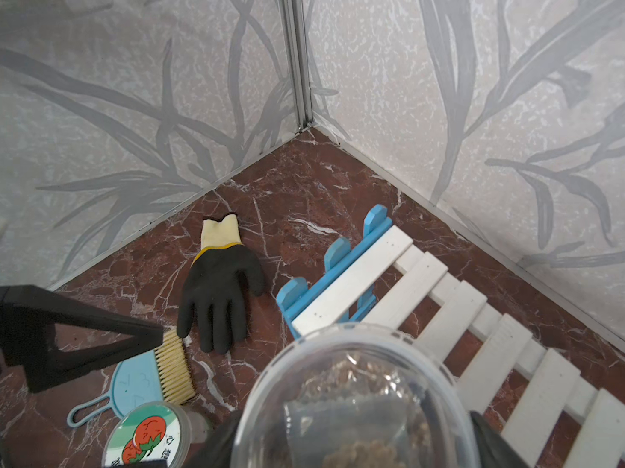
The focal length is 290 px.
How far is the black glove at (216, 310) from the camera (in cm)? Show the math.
True span: about 18.2 cm
Opposite edges: (203, 350), (239, 240)
Apparent span = sqrt((239 - 203)^2 + (350 - 240)^2) = 116 px
Depth = focal length * true span / apparent span = 290 * 18.2 / 116 = 45.5 cm
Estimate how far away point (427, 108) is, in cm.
49.7
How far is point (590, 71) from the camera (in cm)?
32.6
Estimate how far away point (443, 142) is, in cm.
51.5
